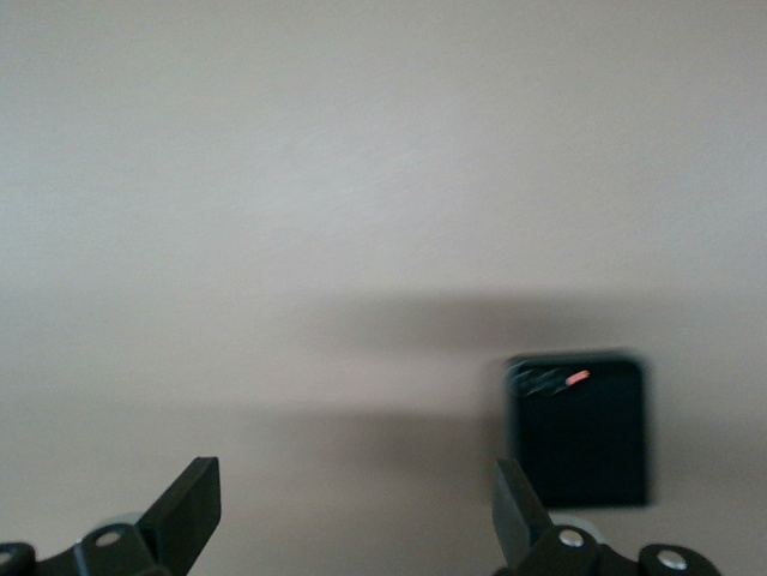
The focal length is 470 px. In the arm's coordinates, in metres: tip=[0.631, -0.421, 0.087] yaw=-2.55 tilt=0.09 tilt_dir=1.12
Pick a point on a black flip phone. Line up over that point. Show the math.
Black flip phone: pixel (577, 435)
Where the gripper would land: (382, 382)
Offset right in the image ≈ 0.095 m
Offset up in the image ≈ -0.012 m
Image right, in the arm's axes = (cos(yaw), sin(yaw)) = (cos(-2.55), sin(-2.55)) = (-0.830, -0.558)
Image up, in the arm's axes = (-sin(yaw), cos(yaw)) = (0.558, -0.830)
Move = offset right * image right + offset up * image up = 0.095 * (-0.830, -0.558) + (-0.012) * (0.558, -0.830) = (-0.086, -0.043) m
Goal = tip + move = (0.631, -0.421) + (-0.086, -0.043) = (0.545, -0.464) m
Length of the move = sqrt((-0.086)^2 + (-0.043)^2) = 0.096 m
Lined up before the move (within 0.02 m)? 0.096 >= 0.02, so no
